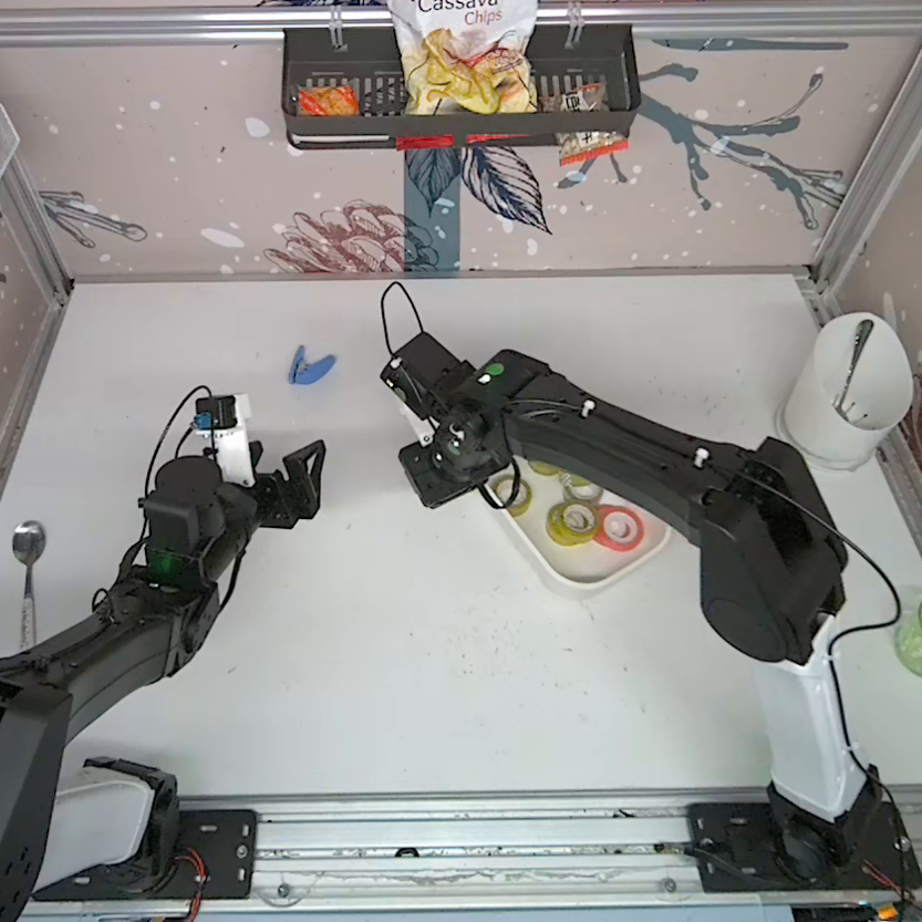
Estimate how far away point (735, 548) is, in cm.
50.1
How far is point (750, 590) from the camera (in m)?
0.51
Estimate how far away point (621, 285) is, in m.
1.22
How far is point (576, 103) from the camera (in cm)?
92.4
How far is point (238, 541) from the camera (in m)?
0.76
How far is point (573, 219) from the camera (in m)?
1.22
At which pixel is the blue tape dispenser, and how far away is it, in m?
(304, 374), 1.089 m
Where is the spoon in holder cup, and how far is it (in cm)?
(849, 410), 103.7 cm
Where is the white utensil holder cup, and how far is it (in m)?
(849, 395), 0.978 m
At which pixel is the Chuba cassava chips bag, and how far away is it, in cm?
(462, 55), 87.6 cm
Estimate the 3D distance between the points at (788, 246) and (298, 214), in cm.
75.2
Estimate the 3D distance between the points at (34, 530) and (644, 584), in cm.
71.2
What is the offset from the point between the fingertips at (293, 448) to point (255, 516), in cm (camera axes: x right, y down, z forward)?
-2.3, 5.1, -10.9
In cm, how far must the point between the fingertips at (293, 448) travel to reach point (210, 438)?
13.9
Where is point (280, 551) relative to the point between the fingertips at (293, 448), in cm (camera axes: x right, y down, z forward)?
-2.4, 12.9, 6.1
